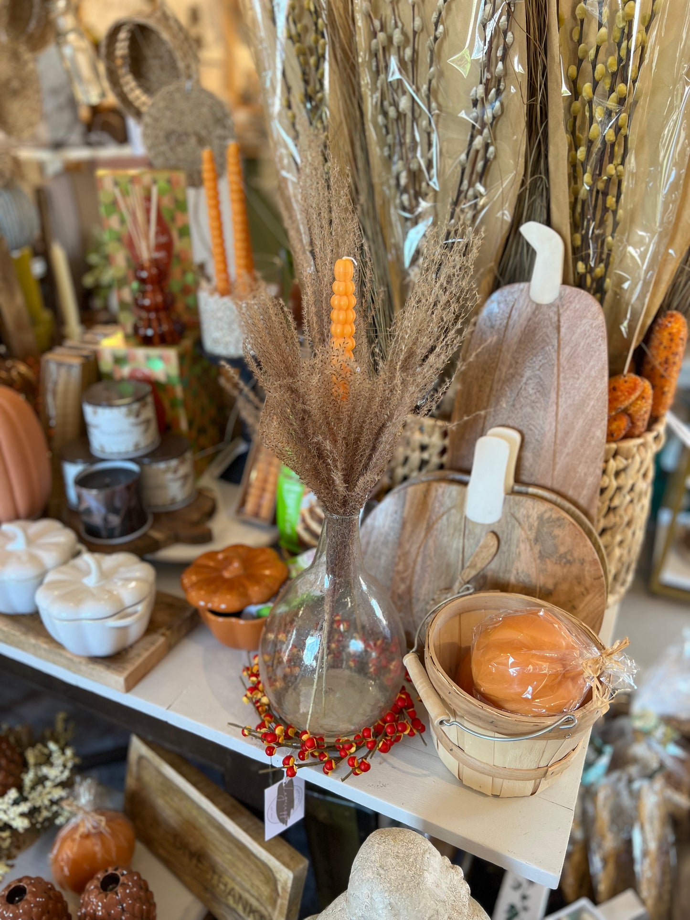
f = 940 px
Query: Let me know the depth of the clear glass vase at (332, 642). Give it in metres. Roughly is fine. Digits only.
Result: 1.07
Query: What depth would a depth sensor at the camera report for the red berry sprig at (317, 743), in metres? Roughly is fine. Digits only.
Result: 1.07
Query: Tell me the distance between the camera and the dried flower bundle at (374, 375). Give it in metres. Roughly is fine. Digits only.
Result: 1.01
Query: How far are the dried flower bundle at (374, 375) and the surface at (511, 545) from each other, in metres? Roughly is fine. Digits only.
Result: 0.30
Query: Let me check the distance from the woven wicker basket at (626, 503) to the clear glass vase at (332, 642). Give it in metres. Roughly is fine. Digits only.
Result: 0.45
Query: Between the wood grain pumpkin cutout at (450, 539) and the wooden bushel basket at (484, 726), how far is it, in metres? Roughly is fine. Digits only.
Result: 0.29
